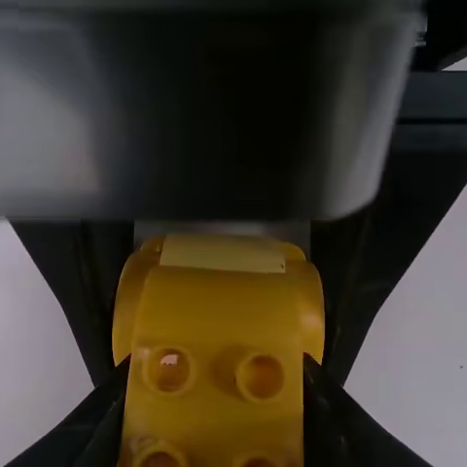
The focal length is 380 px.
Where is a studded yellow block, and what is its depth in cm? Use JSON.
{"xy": [217, 331], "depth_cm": 7.4}
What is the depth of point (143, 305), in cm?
7.8
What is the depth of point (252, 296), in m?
0.080
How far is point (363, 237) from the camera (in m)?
0.082
